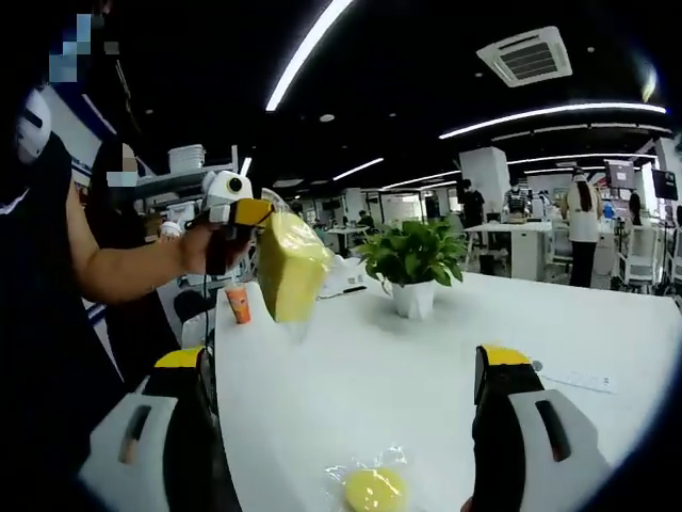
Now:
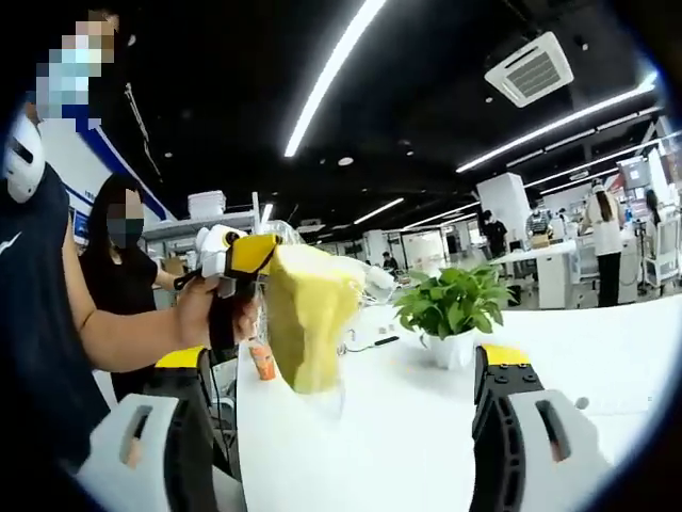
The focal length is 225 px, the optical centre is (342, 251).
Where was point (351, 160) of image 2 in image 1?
[332, 117]
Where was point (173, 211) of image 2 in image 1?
[151, 166]
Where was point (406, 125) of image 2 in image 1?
[392, 88]
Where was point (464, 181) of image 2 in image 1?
[446, 148]
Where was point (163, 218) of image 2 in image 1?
[142, 173]
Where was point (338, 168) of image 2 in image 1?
[319, 124]
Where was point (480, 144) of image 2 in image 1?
[465, 115]
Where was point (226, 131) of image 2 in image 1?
[209, 87]
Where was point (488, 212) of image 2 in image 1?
[468, 181]
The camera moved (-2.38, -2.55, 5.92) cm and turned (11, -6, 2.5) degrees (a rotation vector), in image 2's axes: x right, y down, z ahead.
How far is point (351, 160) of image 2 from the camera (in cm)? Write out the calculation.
In image 1: (332, 117)
Lens distortion: too large to triangulate
Estimated depth ≈ 330.7 cm
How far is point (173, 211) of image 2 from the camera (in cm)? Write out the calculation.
In image 1: (151, 166)
Lens distortion: too large to triangulate
Estimated depth ≈ 326.7 cm
